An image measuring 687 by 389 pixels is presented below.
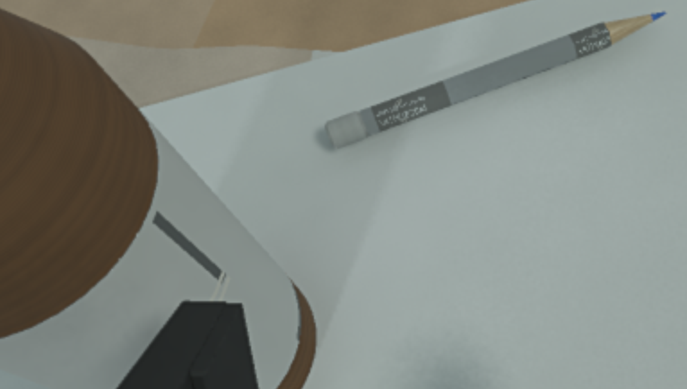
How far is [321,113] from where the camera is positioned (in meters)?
0.257

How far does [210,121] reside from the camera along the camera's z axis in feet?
0.875

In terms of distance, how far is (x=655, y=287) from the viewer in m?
0.198

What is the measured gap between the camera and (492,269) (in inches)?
8.43

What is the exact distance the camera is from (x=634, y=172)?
216mm

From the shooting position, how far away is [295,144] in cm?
25.3

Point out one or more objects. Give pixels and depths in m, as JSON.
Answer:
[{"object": "pencil", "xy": [481, 79], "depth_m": 0.236}]

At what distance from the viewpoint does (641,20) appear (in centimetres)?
23.3
